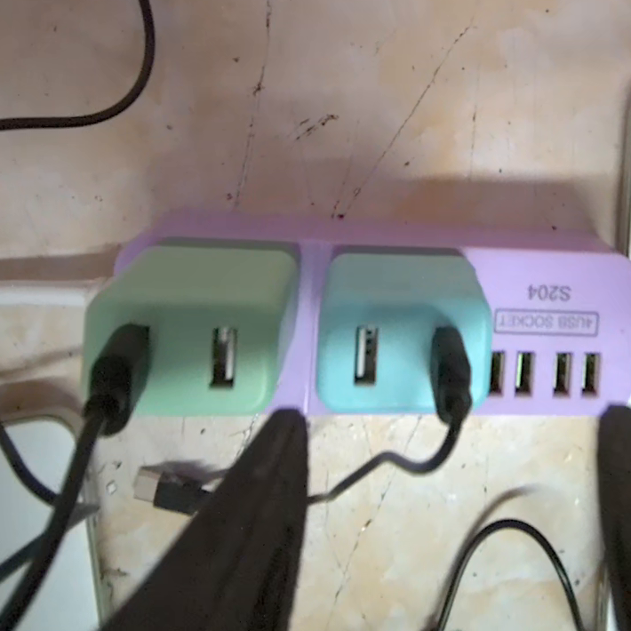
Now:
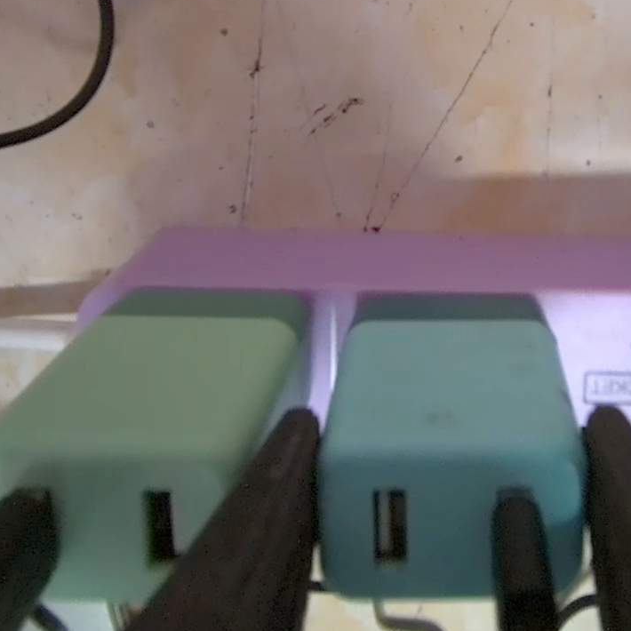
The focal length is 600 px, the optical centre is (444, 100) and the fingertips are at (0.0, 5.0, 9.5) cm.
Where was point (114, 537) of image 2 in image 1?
[190, 361]
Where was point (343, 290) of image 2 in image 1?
[323, 243]
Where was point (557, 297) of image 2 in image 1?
[477, 252]
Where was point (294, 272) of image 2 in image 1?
[286, 232]
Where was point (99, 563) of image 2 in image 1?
[180, 378]
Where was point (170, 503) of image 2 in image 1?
[228, 342]
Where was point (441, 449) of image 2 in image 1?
[401, 301]
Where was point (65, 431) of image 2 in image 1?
[160, 291]
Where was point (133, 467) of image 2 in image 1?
[209, 313]
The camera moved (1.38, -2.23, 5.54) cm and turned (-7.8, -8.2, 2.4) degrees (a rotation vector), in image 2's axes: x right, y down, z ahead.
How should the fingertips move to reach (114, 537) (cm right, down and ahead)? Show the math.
Same point in image 1: (190, 361)
Lens distortion: small
Corrected for the turn = (190, 361) rotated by (7.8, 8.2, -2.4) degrees = (304, 267)
Parallax in y = 267 - 537 = -270 px
Pixels from centre = 267 - 100 = 167 px
Depth = (focal length · move down - pixels from centre · move ahead) / parallax = (600 · (-2.23) - 167 · 5.54) / (-270) = (-1338 - 925.18) / (-270) = -2263.18 / (-270) = 8.4 cm
Right of the camera ≈ -4.6 cm
Down from the camera ≈ 5.7 cm
From the fingertips = (right, down, depth) - fingertips = (-4.6, 5.7, 8.4) - (0.0, 5.0, 9.5) = (-4.6, 0.7, -1.1) cm
If I closed now, would that point be between the fingertips? maybe
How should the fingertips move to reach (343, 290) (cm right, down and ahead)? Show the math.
Same point in image 1: (323, 243)
Lens distortion: small
Corrected for the turn = (323, 243) rotated by (7.8, 8.2, -2.4) degrees = (416, 160)
Parallax in y = 160 - 290 = -130 px
Pixels from centre = 160 - 100 = 60 px
Depth = (focal length · move down - pixels from centre · move ahead) / parallax = (600 · (-2.23) - 60 · 5.54) / (-130) = (-1338 - 332.4) / (-130) = -1670.4 / (-130) = 12.8 cm
Right of the camera ≈ -2.2 cm
Down from the camera ≈ 3.8 cm
From the fingertips = (right, down, depth) - fingertips = (-2.2, 3.8, 12.8) - (0.0, 5.0, 9.5) = (-2.2, -1.2, 3.3) cm
If I closed now, would that point be between the fingertips? no
